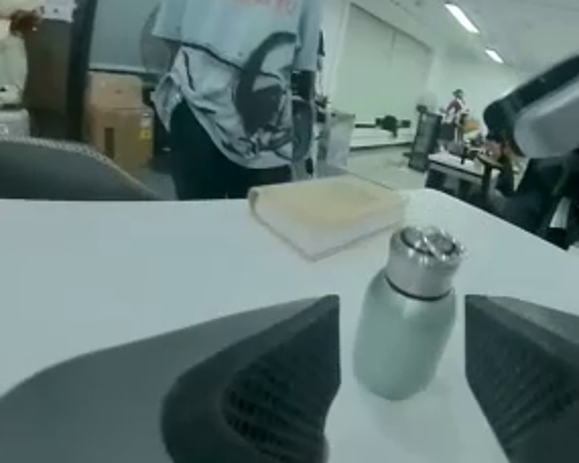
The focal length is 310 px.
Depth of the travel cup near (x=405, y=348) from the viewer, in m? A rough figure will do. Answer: 0.21 meters
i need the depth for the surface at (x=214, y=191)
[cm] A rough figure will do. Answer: 89 centimeters
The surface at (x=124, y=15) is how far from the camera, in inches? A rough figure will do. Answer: 103 inches
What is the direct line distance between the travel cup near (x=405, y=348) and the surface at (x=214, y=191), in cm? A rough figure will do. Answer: 76 centimeters
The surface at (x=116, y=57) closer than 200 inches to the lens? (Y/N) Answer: Y
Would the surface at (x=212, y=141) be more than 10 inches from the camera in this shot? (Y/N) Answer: Y
